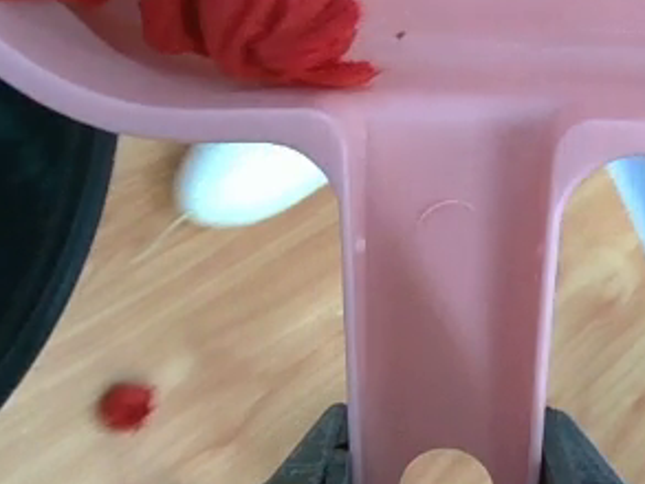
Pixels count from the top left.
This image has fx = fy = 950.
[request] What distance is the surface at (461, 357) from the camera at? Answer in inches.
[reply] 4.6
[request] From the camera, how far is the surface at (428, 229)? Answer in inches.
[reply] 4.5
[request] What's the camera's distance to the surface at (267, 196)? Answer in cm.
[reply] 48.9
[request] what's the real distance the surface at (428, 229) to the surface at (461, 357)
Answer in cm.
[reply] 1.7
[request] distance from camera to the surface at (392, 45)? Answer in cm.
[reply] 13.2
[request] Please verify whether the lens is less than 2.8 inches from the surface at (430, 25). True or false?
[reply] false
